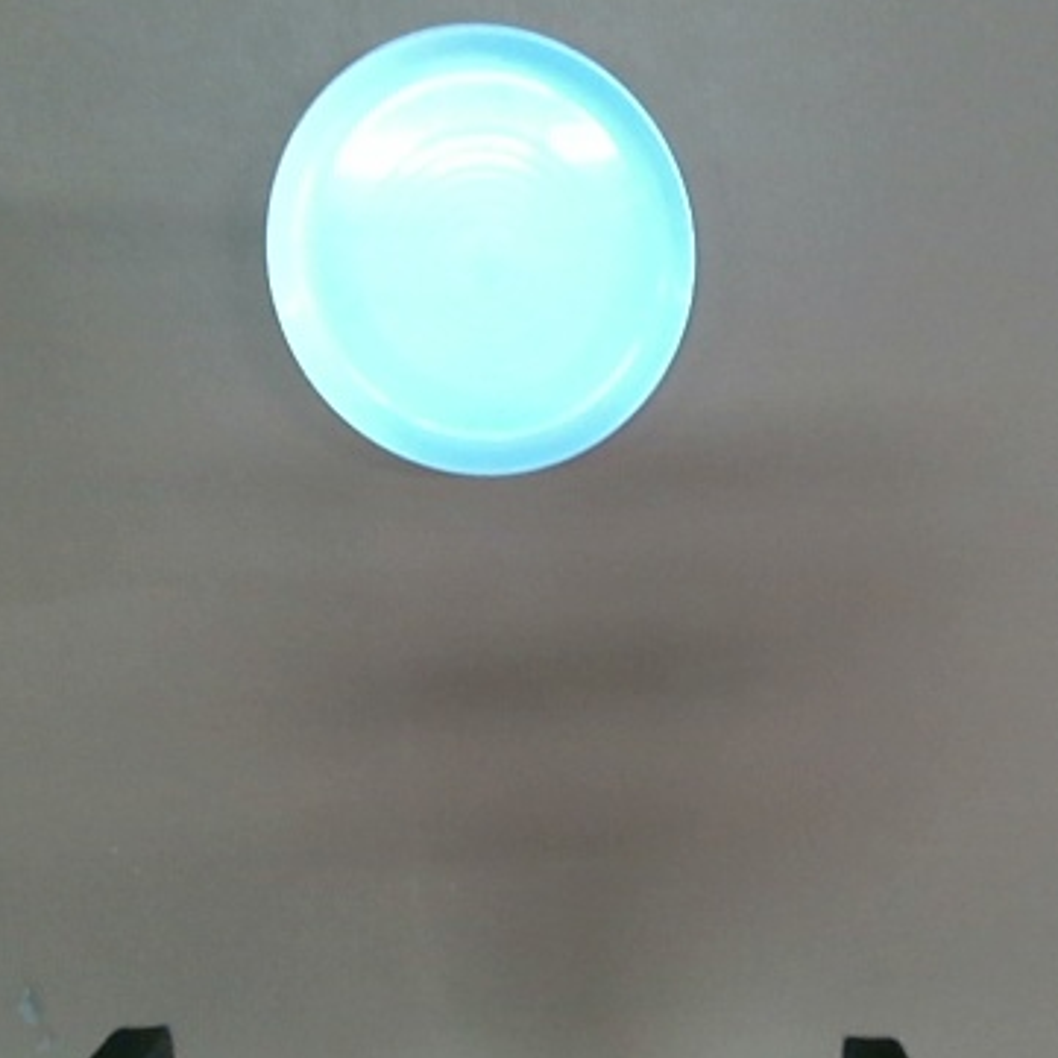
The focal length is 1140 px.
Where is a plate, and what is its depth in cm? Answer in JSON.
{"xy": [479, 209], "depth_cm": 49.6}
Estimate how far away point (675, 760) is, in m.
0.598
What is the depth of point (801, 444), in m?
0.544
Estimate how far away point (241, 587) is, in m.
0.552
